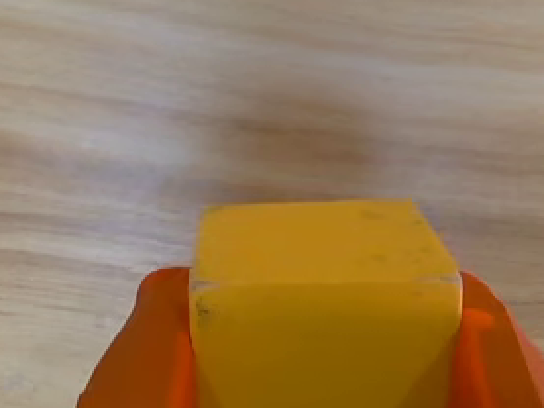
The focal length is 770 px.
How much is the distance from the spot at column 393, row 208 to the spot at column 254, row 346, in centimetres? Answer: I get 4.1 cm.
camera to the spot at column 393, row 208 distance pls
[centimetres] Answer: The spot at column 393, row 208 sits about 14.4 cm away.
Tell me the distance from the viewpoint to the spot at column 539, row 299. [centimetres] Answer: It's about 22.5 cm away.
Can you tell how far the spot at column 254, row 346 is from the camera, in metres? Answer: Its depth is about 0.119 m.
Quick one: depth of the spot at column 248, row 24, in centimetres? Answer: The spot at column 248, row 24 sits about 20.3 cm away.
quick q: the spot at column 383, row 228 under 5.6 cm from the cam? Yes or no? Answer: No.
